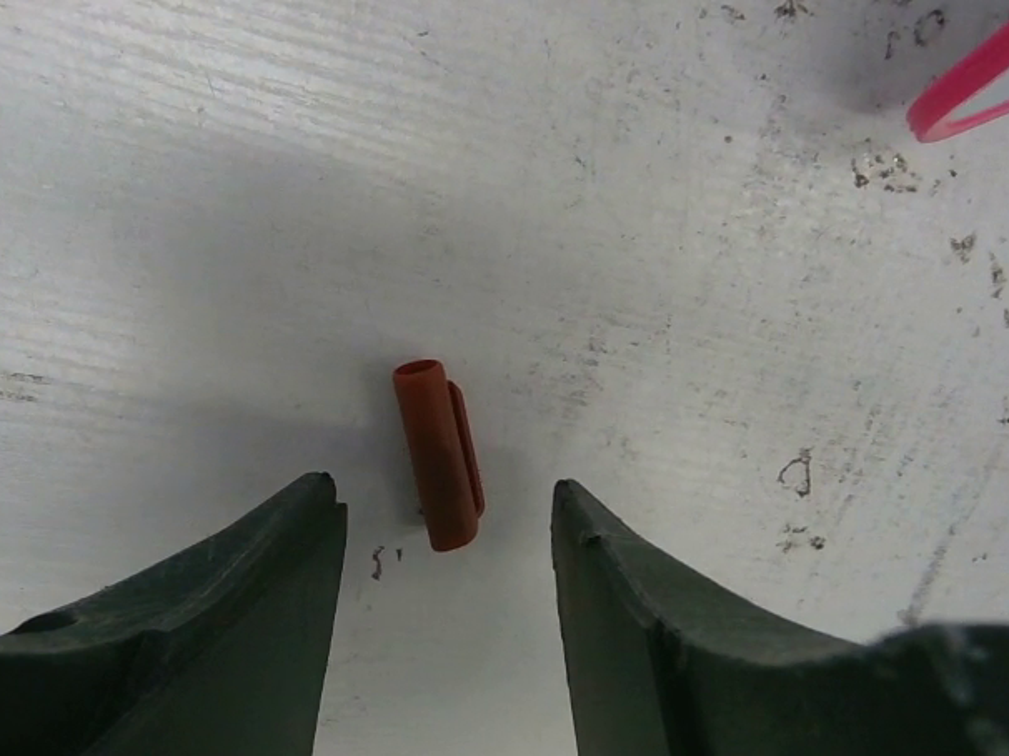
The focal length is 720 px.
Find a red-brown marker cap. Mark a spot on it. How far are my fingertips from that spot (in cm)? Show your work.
Where the fingertips would meet: at (442, 490), depth: about 14.9 cm
Red-brown marker cap: at (428, 395), depth: about 15.1 cm
Forward = object depth - fingertip depth = 15.1 - 14.9 = 0.2 cm
Right of the fingertips: about -0.3 cm
Down from the fingertips: about -2.0 cm
Total distance = sqrt(forward^2 + right^2 + down^2) = sqrt(0.2^2 + (-0.3)^2 + (-2.0)^2) = 2.0 cm
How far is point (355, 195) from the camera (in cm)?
14.3
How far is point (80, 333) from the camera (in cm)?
13.7
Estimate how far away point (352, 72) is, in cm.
13.6
